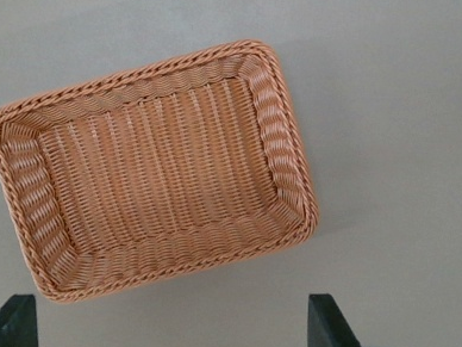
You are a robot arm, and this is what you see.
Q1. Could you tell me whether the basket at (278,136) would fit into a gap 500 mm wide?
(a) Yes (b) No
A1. a

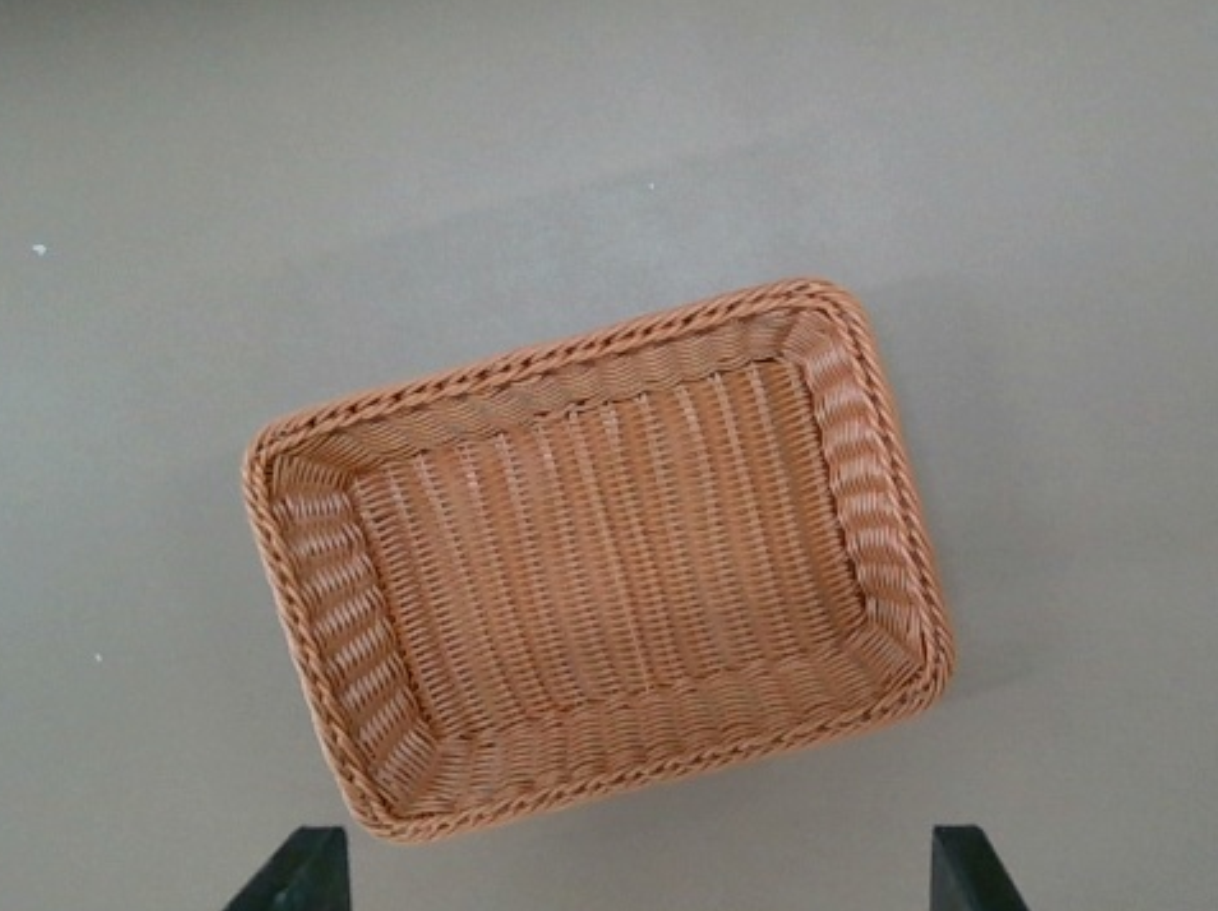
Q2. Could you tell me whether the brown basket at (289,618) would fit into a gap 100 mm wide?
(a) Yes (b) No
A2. b

